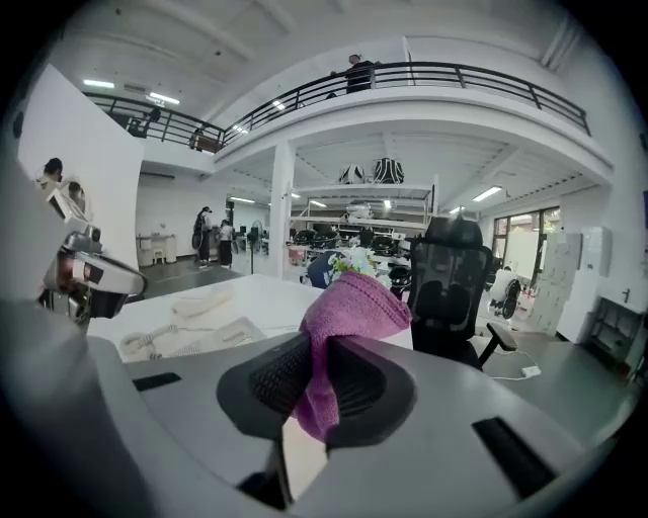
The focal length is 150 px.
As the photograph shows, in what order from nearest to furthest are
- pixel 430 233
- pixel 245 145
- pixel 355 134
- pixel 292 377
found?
pixel 292 377
pixel 430 233
pixel 355 134
pixel 245 145

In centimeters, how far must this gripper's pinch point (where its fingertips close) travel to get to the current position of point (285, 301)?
38.8

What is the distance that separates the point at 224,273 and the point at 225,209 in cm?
277.5

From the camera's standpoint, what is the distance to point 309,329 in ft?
0.314

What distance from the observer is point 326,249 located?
199.2 cm

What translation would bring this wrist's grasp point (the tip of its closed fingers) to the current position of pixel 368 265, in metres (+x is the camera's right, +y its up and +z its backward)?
(0.099, 0.035, -0.200)

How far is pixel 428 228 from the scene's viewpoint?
817mm

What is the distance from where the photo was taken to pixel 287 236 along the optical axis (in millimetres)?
2327

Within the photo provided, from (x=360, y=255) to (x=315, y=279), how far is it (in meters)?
0.929

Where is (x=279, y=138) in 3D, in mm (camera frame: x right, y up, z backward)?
(-688, 1895, -2019)

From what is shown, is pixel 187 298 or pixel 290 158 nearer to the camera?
pixel 187 298

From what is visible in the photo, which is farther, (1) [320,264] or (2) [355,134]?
(2) [355,134]

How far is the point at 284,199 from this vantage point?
214.6 cm

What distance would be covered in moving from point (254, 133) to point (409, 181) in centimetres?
360.5

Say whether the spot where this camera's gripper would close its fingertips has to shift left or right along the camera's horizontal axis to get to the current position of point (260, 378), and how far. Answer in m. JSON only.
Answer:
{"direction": "left", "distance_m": 0.021}

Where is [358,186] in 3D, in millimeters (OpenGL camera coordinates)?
(424, 837, -1693)

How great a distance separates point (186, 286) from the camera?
81.98 inches

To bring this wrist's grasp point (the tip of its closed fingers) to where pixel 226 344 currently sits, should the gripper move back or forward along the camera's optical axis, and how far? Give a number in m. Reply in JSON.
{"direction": "forward", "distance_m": 0.069}

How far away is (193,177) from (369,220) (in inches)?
201.43

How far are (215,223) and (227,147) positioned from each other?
2.635 m

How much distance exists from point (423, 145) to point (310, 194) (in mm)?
2033

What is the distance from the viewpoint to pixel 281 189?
2.105m

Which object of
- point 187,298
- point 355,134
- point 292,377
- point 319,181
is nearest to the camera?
point 292,377

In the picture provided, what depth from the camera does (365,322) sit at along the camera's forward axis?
106 mm

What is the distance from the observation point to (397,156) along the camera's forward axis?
2.368m

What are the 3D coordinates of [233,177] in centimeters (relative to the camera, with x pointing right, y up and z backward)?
(-267.9, 237.6, -387.1)

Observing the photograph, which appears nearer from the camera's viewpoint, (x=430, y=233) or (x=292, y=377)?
(x=292, y=377)
